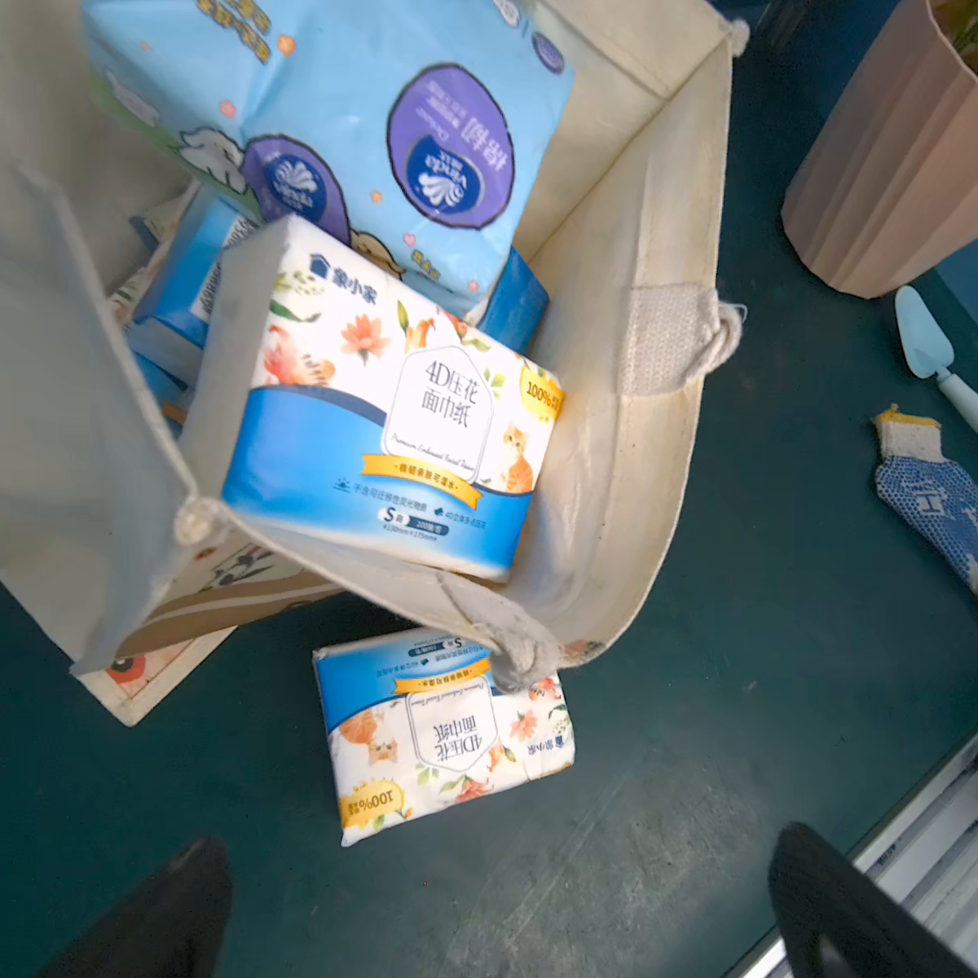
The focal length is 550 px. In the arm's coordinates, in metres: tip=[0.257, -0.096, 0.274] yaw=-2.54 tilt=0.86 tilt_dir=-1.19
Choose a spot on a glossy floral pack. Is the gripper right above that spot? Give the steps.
Glossy floral pack: pixel (433, 742)
Spot straight below the gripper: (407, 767)
Error right in the image ≈ 0.012 m
Error up in the image ≈ 0.011 m
Image right, in the arm's axes = (cos(yaw), sin(yaw)) = (cos(-2.54), sin(-2.54)) = (-0.824, -0.566)
Image up, in the arm's axes = (-sin(yaw), cos(yaw)) = (0.566, -0.824)
Move = error right * image right + error up * image up = 0.012 * (-0.824, -0.566) + 0.011 * (0.566, -0.824) = (-0.004, -0.016) m
New position = tip + move = (0.257, -0.096) + (-0.004, -0.016) = (0.253, -0.112) m
Distance to move = sqrt((-0.004)^2 + (-0.016)^2) = 0.016 m
Lined up (within 0.02 m)? 0.016 < 0.02, so yes
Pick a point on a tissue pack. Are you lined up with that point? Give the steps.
Tissue pack: pixel (389, 419)
Spot straight below the gripper: (407, 767)
Error right in the image ≈ -0.022 m
Error up in the image ≈ 0.100 m
Image right, in the arm's axes = (cos(yaw), sin(yaw)) = (cos(-2.54), sin(-2.54)) = (-0.824, -0.566)
Image up, in the arm's axes = (-sin(yaw), cos(yaw)) = (0.566, -0.824)
Move = error right * image right + error up * image up = -0.022 * (-0.824, -0.566) + 0.100 * (0.566, -0.824) = (0.075, -0.070) m
New position = tip + move = (0.257, -0.096) + (0.075, -0.070) = (0.332, -0.166) m
Distance to move = sqrt(0.075^2 + (-0.070)^2) = 0.103 m
Lined up (within 0.02 m)? 0.103 >= 0.02, so no
